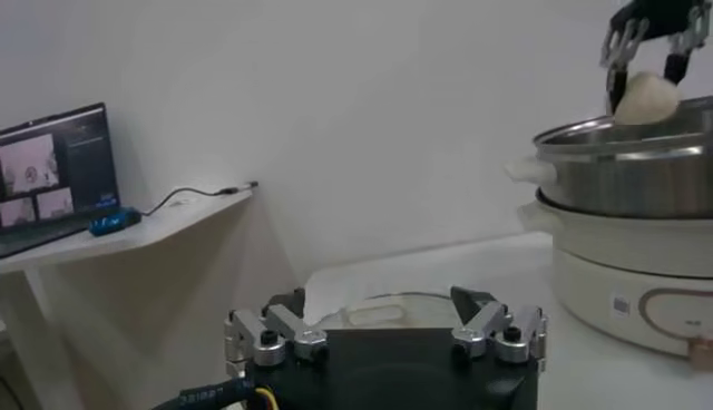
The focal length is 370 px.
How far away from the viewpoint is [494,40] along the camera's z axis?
2.250 feet

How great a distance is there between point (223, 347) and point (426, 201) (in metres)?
0.633

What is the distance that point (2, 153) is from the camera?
0.863 m

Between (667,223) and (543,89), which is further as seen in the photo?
(543,89)

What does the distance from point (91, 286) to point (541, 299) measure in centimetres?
105.2

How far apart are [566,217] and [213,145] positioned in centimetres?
70.4

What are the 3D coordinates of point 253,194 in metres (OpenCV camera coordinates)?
(-0.240, -0.031, 0.824)

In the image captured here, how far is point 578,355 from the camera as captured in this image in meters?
0.388

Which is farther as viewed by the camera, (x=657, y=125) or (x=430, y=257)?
(x=430, y=257)

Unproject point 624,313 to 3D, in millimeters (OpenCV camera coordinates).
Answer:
(269, 107, 368)

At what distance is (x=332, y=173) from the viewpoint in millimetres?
789

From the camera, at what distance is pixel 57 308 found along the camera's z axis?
97.8 cm

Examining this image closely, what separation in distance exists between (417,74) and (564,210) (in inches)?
16.90

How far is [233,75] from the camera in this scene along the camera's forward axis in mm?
767

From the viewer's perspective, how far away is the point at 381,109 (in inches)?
29.31

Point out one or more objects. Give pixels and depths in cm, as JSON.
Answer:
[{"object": "steamer side-on", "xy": [633, 162], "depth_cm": 32.4}, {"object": "bun", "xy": [645, 99], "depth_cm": 43.6}]

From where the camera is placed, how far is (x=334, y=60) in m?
0.733

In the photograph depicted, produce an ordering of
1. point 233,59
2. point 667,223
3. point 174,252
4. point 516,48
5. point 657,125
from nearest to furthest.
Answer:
point 667,223, point 657,125, point 516,48, point 233,59, point 174,252
